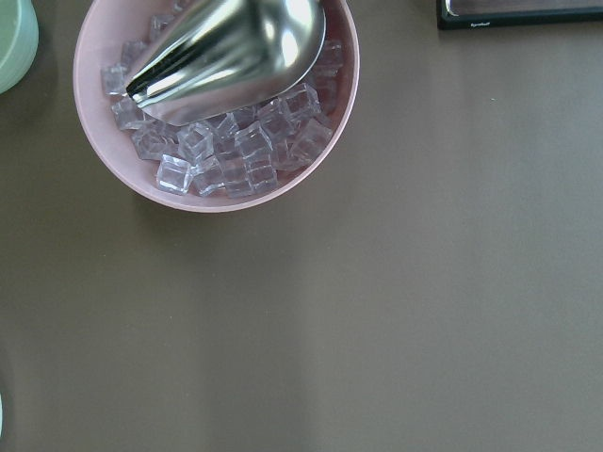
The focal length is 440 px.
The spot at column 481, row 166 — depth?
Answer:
Approximately 36.6 centimetres.
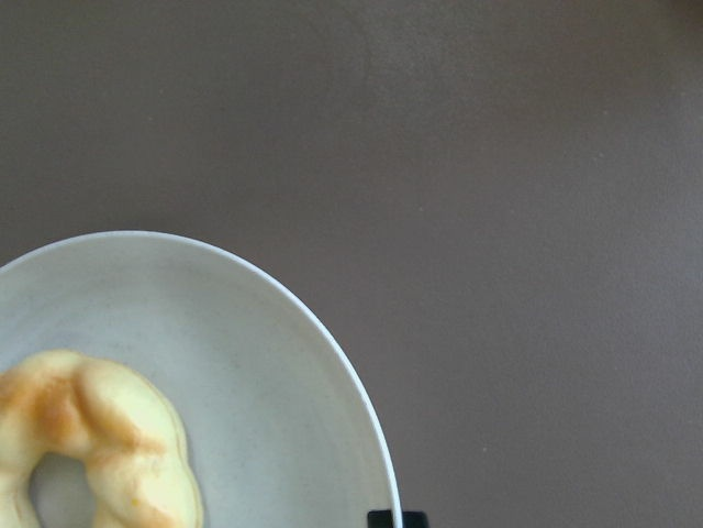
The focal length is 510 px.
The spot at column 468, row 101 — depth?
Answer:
Approximately 18.4 centimetres.
